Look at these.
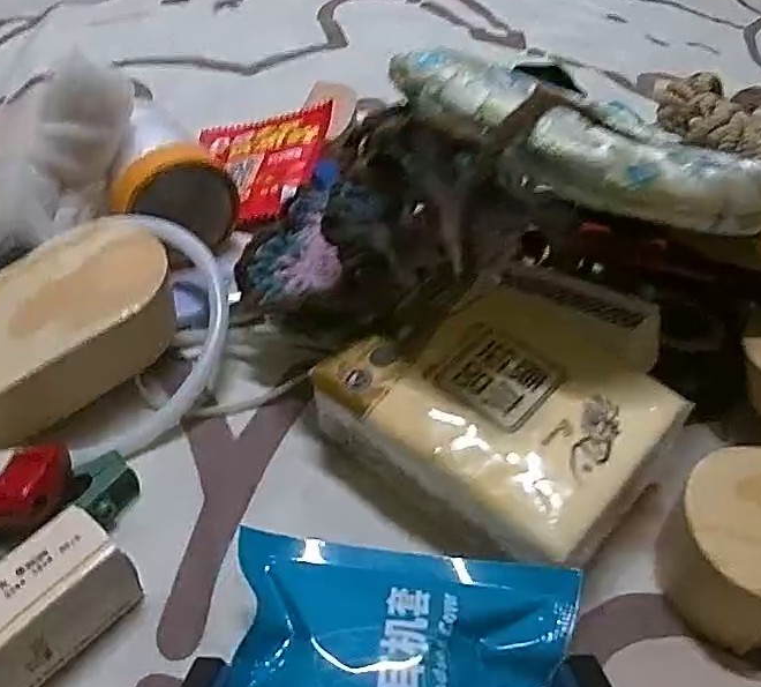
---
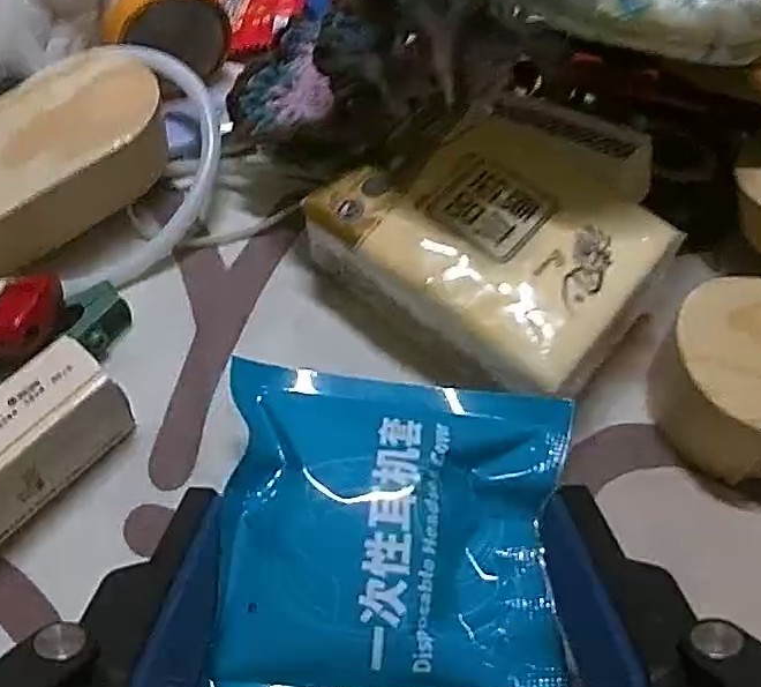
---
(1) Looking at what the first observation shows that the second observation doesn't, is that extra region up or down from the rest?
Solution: up
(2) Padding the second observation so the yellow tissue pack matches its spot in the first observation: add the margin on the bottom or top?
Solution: top
